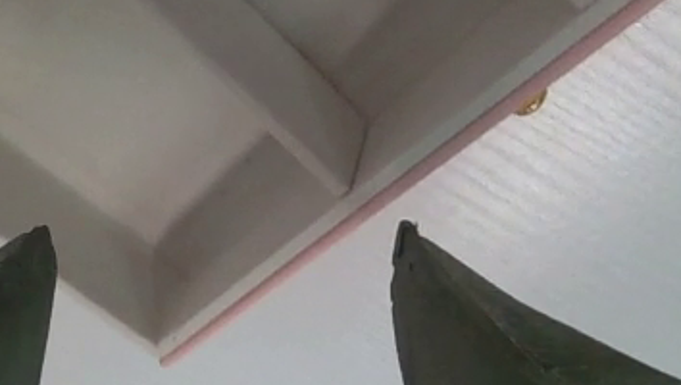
Between the spot at 660,187 and the spot at 524,97, the one lying at greater depth is the spot at 660,187.
Seen from the camera, of the spot at 79,368 and the spot at 81,83 the further one is the spot at 79,368.
Looking through the camera, the spot at 520,176 is about 18.4 centimetres away.
The Euclidean distance from the spot at 383,314 to the spot at 81,83 measures 9.6 centimetres.
Of the spot at 383,314 and the spot at 626,193, the camera is farther from the spot at 383,314.
A straight line from the spot at 520,176 to the spot at 660,187 would be 2.7 centimetres long.
As the crow flies, the spot at 79,368 to the spot at 626,193 is 17.6 centimetres.
